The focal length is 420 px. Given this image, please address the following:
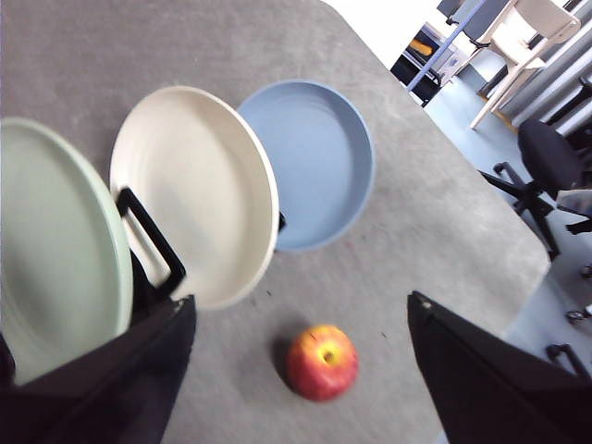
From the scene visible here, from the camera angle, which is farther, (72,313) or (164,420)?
(72,313)

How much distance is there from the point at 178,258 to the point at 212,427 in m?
0.162

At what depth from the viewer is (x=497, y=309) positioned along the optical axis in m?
0.698

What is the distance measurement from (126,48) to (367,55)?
56.5 centimetres

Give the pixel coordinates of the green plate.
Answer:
(52, 251)

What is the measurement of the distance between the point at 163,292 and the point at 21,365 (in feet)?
0.411

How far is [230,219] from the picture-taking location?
39.7cm

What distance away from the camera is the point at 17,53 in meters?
0.528

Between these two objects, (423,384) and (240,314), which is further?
(423,384)

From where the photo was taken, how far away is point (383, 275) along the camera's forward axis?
618 mm

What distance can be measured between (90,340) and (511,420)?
0.310m

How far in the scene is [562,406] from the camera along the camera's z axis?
6.7 cm

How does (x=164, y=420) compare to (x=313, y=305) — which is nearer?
(x=164, y=420)

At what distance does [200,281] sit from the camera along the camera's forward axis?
0.415 metres

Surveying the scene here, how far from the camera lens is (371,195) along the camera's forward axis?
2.327 ft

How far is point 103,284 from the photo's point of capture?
302 millimetres

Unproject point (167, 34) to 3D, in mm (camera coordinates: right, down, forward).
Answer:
(-219, -305, 685)

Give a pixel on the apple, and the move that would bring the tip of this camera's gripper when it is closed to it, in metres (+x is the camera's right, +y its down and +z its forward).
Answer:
[321,362], offset (0.018, 0.113, 0.288)

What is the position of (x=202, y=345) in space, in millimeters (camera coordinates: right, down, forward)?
(-105, 128, 436)
